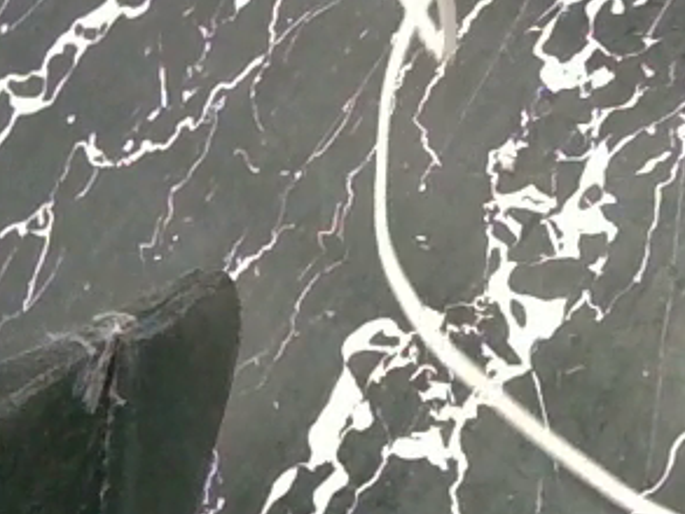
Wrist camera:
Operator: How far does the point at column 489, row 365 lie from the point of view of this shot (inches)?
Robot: 12.4 in
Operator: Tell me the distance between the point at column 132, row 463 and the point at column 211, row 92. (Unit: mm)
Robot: 287 mm
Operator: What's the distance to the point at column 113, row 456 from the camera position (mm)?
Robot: 114 mm
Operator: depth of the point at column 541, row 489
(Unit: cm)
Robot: 29.9 cm
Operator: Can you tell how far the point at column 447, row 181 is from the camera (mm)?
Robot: 338 mm
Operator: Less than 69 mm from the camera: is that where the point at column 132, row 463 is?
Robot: no
